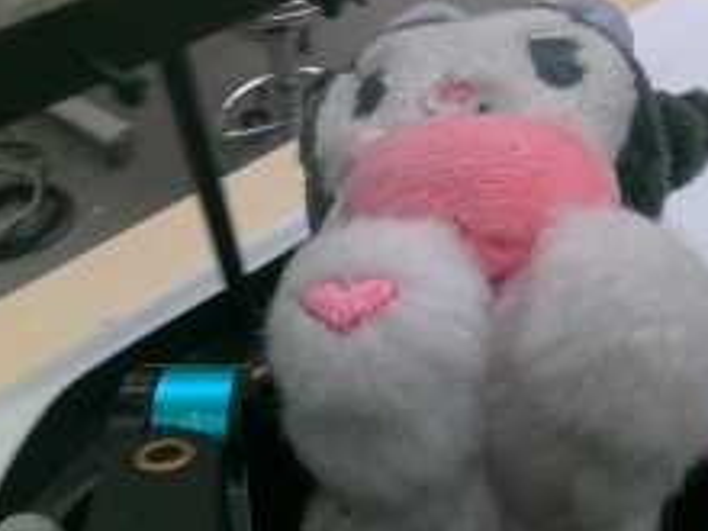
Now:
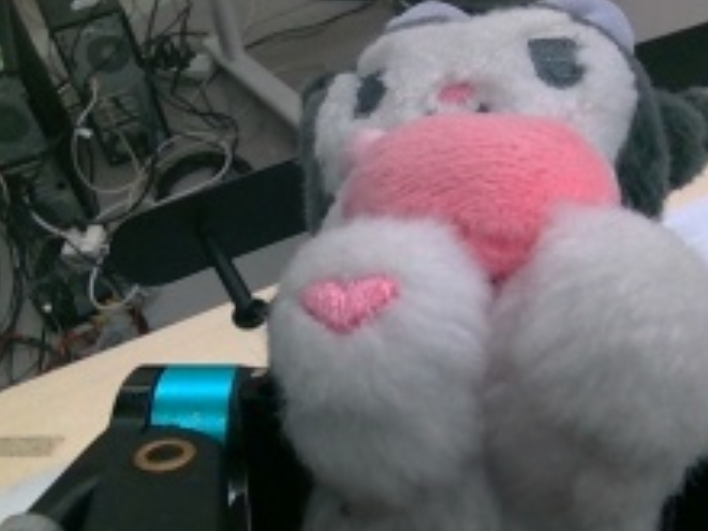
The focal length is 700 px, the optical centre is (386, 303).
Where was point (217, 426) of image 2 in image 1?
on the gripper
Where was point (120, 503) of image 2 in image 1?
on the gripper
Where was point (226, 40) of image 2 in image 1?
hidden
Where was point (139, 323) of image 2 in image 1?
out of view
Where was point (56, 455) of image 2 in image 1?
out of view
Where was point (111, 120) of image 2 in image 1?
out of view
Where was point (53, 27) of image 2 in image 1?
out of view
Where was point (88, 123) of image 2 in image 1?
out of view
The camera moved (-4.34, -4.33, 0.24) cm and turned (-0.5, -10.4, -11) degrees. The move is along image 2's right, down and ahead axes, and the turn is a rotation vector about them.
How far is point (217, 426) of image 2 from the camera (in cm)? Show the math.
Match in image 1: it moves with the camera, so can't triangulate
Depth ≈ 8.1 cm
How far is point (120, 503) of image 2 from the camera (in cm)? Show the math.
Match in image 1: it moves with the camera, so can't triangulate
Depth ≈ 6.5 cm
